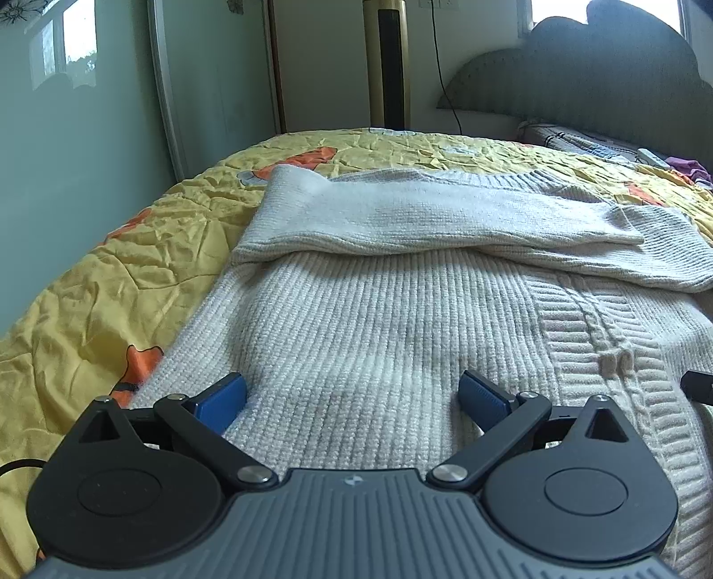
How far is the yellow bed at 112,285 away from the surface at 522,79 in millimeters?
1620

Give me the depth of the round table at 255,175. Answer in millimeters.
Not visible

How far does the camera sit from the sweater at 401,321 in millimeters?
186

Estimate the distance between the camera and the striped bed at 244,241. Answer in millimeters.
Not in this picture

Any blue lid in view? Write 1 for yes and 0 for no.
0

